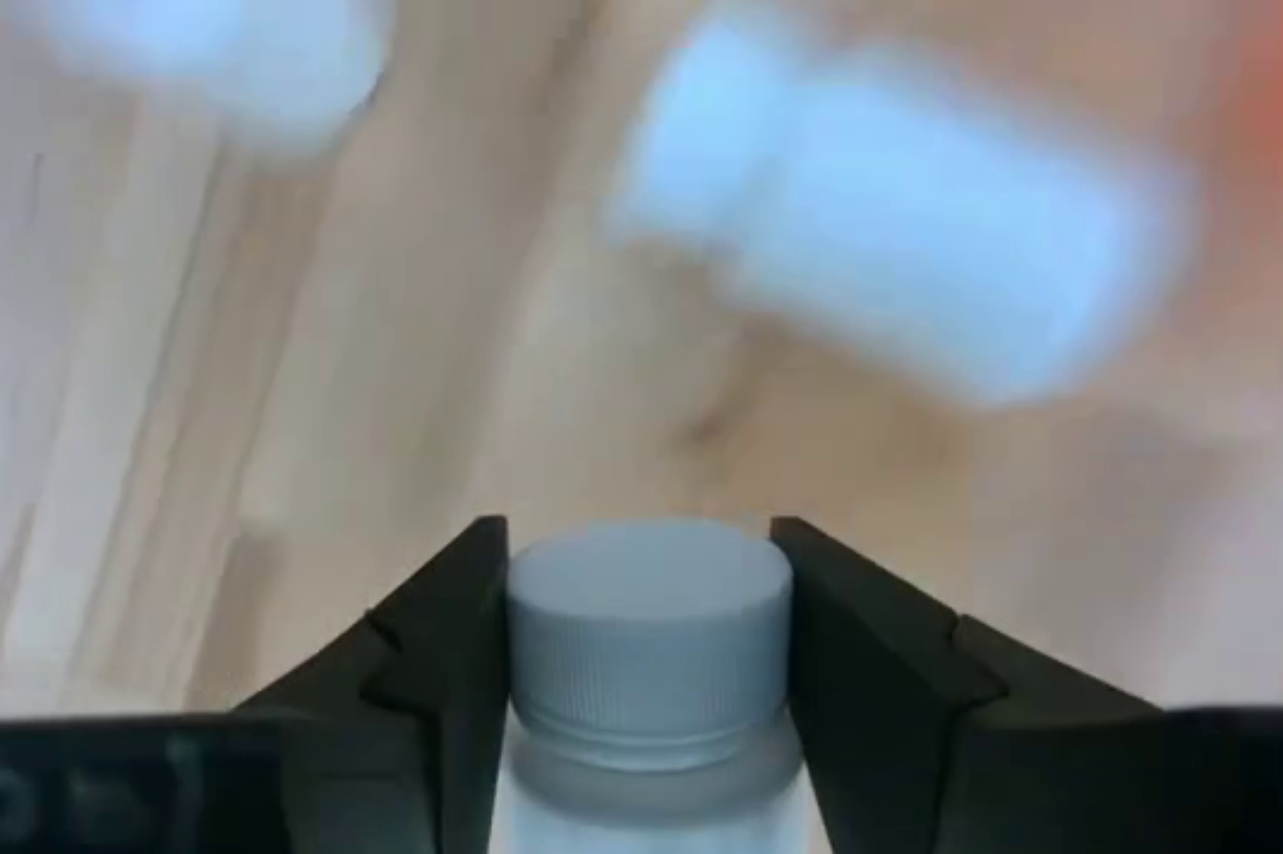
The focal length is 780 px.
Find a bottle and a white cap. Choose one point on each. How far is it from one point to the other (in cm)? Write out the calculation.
Bottle: pixel (653, 747), depth ≈ 8.8 cm
White cap: pixel (648, 600), depth ≈ 9.1 cm
Offset across the image ≈ 1.6 cm
Depth offset = 9.1 - 8.8 = 0.3 cm
Total distance = sqrt(offset across the image^2 + depth offset^2) = sqrt(1.6^2 + 0.3^2) = 1.6 cm
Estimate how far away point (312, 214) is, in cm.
15.7
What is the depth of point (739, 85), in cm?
10.9
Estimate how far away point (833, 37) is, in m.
0.142
